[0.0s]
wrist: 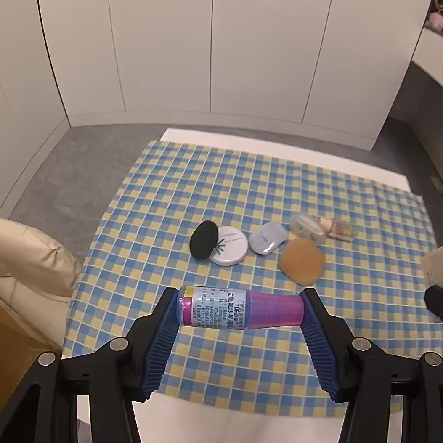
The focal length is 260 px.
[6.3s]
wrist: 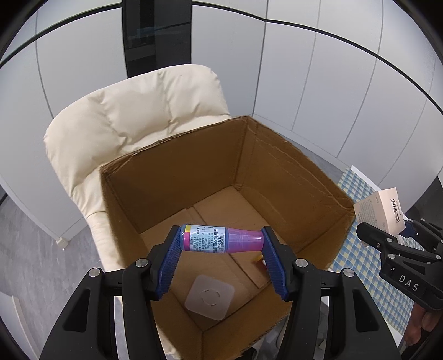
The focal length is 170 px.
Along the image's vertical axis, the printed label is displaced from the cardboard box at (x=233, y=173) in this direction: down.
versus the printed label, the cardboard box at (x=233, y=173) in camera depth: farther
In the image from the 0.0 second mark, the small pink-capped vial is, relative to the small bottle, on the right.
